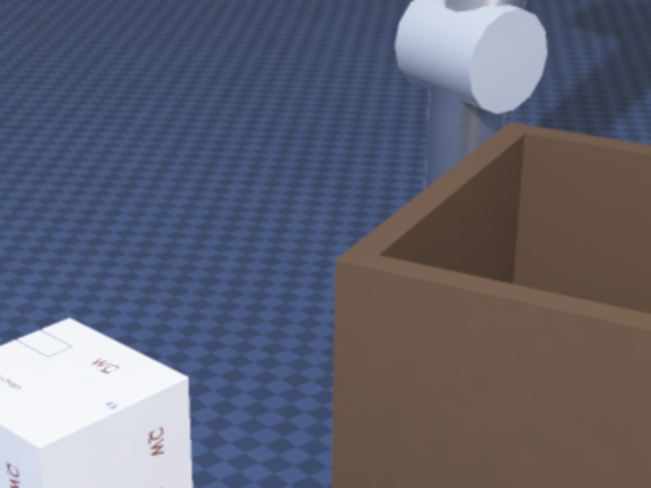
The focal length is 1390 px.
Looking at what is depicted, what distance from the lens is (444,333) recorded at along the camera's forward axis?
556 millimetres

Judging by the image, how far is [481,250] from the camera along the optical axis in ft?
2.265

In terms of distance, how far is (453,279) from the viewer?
553 millimetres

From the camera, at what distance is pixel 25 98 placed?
58.34 inches

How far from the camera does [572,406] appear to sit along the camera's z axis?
541 mm

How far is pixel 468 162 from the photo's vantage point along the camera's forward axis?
0.675 meters

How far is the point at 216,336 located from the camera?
982 millimetres
